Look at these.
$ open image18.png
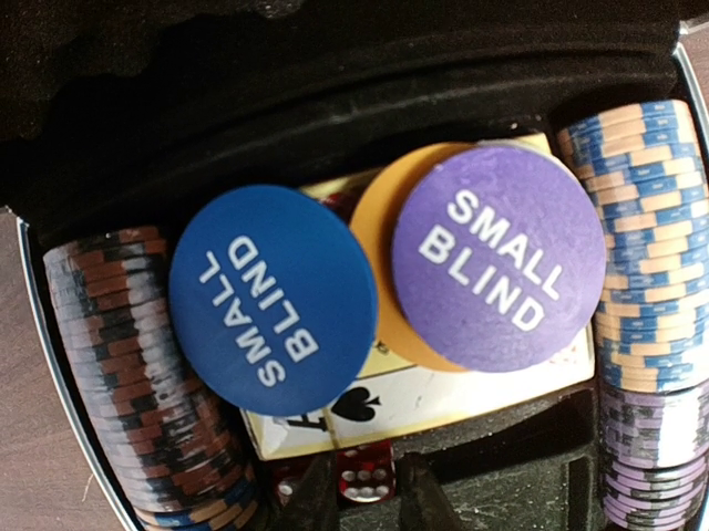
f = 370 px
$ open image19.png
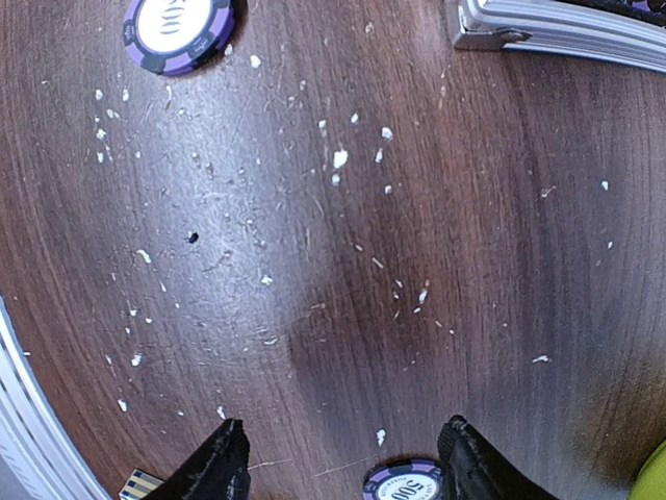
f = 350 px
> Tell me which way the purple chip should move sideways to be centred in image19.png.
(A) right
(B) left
(A)
